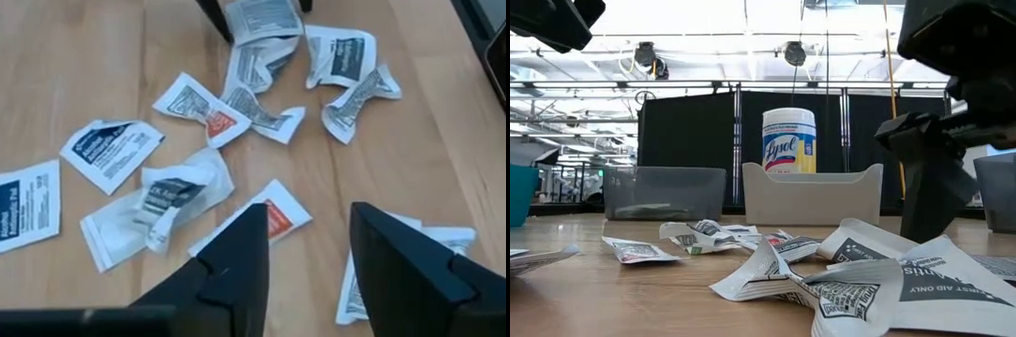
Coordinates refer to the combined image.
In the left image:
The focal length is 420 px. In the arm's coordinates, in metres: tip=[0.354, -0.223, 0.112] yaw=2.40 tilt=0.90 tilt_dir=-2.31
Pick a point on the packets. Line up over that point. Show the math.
Packets: at (182, 184)
Spot straight below the gripper: (291, 301)
Error right in the image ≈ -0.060 m
Error up in the image ≈ 0.063 m
Image right, in the arm's axes = (cos(yaw), sin(yaw)) = (cos(2.40), sin(2.40)) = (-0.737, 0.675)
Image up, in the arm's axes = (-sin(yaw), cos(yaw)) = (-0.675, -0.737)
Move = error right * image right + error up * image up = -0.060 * (-0.737, 0.675) + 0.063 * (-0.675, -0.737) = (0.002, -0.087) m
New position = tip + move = (0.354, -0.223) + (0.002, -0.087) = (0.356, -0.310) m
Length of the move = sqrt(0.002^2 + (-0.087)^2) = 0.087 m
Lined up before the move (within 0.02 m)? 0.087 >= 0.02, so no
